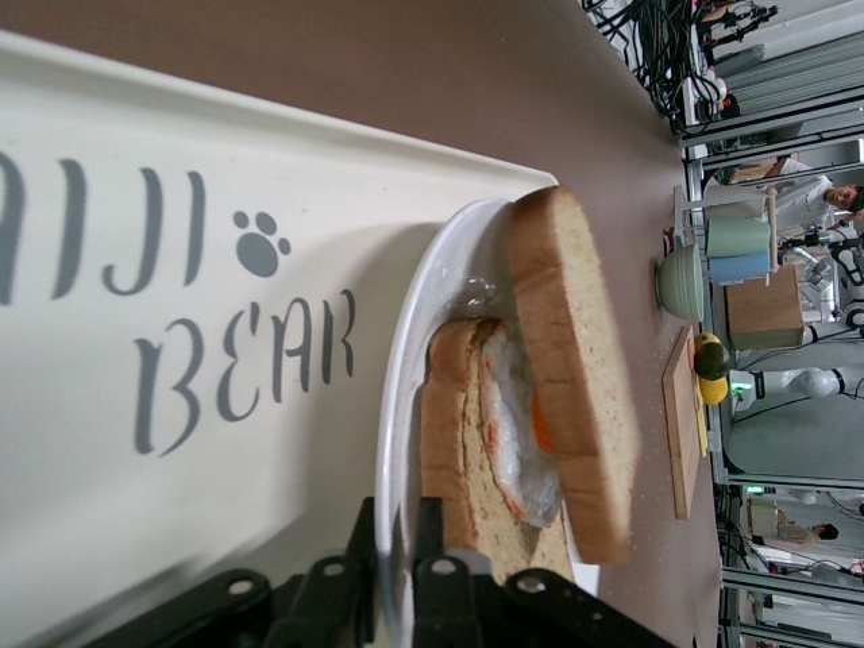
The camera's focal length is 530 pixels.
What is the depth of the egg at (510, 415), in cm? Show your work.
Physical size ≈ 7.4 cm
Endpoints: (489, 339), (540, 525)
Size in pixels = √((540 - 489)² + (525 - 339)²) = 193 px
Distance = focal length × physical size / size in pixels = 530 × 7.4 / 193 = 20.3 cm
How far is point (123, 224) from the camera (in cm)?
11.6
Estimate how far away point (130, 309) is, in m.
0.116
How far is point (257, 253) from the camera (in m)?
0.148
